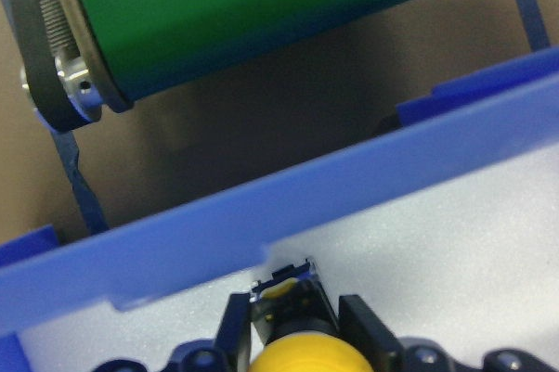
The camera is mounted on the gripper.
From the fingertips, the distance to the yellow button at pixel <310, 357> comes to 50 mm.
